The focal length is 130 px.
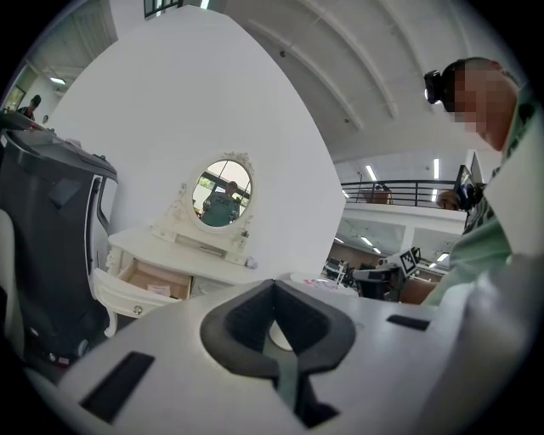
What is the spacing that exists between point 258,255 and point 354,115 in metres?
5.62

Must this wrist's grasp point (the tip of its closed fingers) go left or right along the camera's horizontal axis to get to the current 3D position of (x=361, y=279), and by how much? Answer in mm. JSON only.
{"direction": "right", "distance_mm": 220}

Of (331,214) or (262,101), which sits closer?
(262,101)

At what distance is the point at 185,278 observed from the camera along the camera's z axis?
0.58 metres

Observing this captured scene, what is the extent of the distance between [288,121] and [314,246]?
5.200 ft

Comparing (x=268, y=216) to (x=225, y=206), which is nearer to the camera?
(x=225, y=206)

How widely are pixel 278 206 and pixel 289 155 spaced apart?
56.2 centimetres

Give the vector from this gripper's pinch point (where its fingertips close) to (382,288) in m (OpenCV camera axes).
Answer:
(0.287, 0.136, 0.142)

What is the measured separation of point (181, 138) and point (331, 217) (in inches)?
78.85

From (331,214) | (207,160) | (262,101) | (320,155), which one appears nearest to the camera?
(207,160)

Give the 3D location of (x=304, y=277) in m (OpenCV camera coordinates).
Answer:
(0.399, 0.719, 1.425)

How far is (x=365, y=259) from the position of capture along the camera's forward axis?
5.77 metres

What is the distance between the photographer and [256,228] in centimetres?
116.4

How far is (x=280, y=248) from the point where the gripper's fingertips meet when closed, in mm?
1264

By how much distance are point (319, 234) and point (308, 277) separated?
0.58m

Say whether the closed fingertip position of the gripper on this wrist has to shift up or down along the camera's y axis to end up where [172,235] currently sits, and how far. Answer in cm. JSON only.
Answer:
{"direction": "down", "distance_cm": 7.0}

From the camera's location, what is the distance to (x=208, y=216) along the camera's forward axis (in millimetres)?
972

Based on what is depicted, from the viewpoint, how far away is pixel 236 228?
106.9 centimetres

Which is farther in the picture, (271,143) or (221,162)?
(271,143)

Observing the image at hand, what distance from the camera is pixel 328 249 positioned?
6.142 ft

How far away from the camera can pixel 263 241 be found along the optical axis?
1223mm

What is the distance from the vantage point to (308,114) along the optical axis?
138.8 cm

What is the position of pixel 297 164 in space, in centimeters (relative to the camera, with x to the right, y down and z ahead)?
(29.4, -59.0, 134.1)

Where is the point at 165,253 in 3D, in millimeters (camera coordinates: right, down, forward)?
(-592, 202, 582)

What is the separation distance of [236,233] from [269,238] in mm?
333

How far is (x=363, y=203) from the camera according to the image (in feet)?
11.10

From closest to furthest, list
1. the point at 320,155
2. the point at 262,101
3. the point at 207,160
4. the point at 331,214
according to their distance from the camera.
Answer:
1. the point at 207,160
2. the point at 262,101
3. the point at 320,155
4. the point at 331,214
